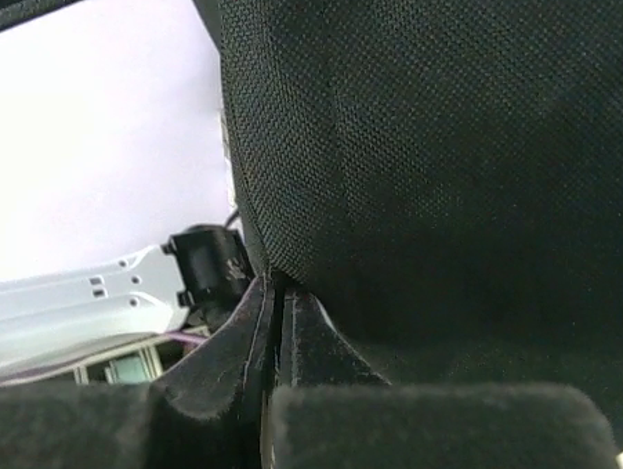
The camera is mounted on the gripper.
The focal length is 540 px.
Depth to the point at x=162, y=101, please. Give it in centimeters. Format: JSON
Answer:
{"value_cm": 69.1}
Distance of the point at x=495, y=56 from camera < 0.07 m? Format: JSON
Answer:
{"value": false}
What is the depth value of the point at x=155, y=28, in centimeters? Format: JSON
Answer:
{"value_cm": 63.8}
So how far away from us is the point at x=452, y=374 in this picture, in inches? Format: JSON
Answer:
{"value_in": 6.0}
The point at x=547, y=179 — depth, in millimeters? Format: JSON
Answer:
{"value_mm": 115}
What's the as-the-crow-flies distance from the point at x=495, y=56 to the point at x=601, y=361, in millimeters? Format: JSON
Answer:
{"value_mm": 95}
